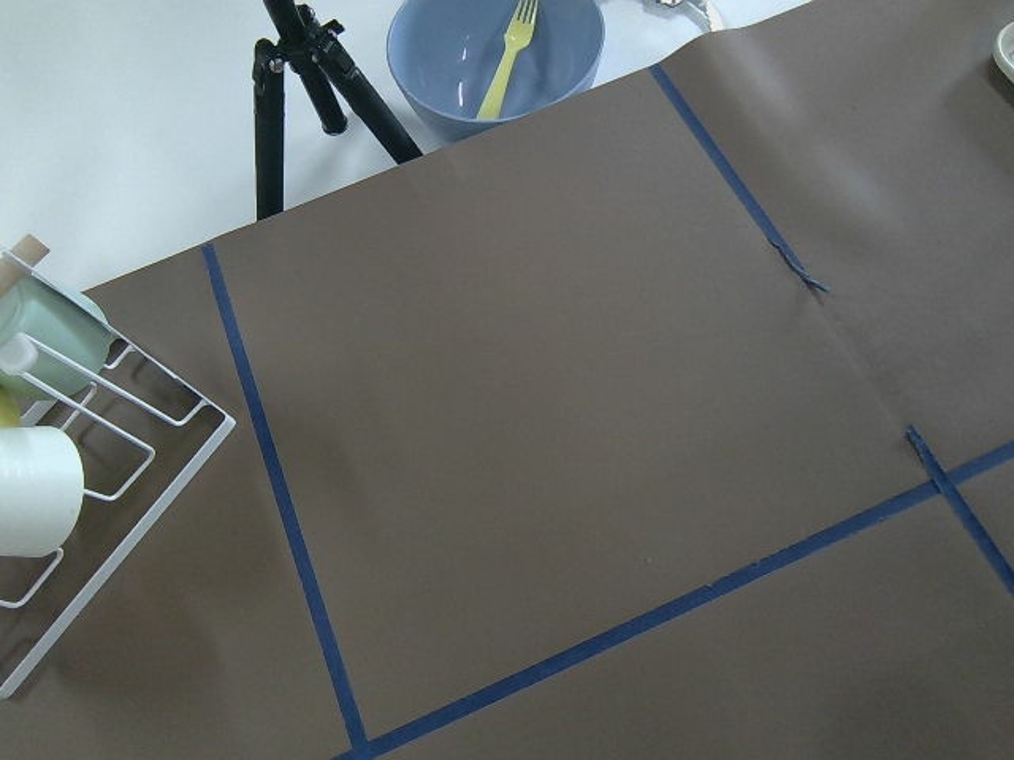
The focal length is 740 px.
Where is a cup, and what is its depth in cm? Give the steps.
Location: (40, 459)
Opposite edges: (41, 428), (41, 556)
Size in pixels = 556 - 428 = 128 px
Physical size ≈ 7.2 cm
Depth = focal length · physical size / size in pixels = 740 · 7.2 / 128 = 41.6 cm
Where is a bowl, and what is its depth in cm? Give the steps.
Location: (446, 43)
Opposite edges: (392, 70), (594, 70)
Size in pixels = 594 - 392 = 202 px
Physical size ≈ 17.9 cm
Depth = focal length · physical size / size in pixels = 740 · 17.9 / 202 = 65.6 cm
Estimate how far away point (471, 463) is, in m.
0.502
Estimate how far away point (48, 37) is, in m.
0.838
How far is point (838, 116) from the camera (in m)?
0.585
